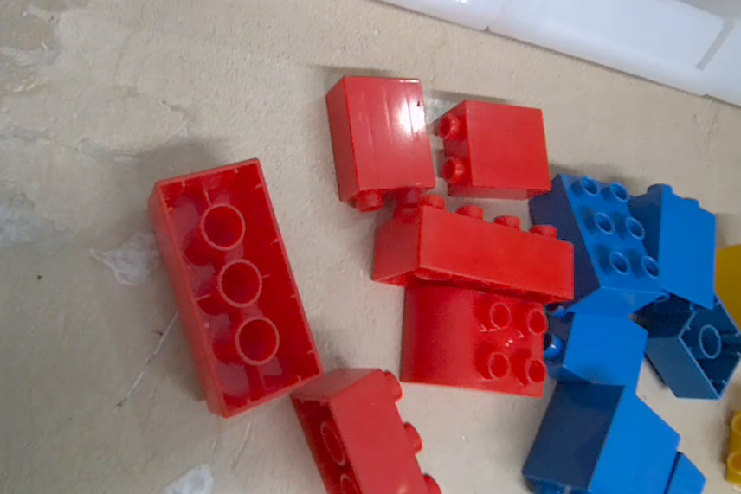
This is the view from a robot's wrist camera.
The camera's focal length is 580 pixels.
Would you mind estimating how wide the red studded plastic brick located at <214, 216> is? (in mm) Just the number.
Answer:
33
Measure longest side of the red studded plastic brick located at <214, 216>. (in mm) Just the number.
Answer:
65
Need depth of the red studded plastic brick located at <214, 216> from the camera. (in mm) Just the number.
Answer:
172
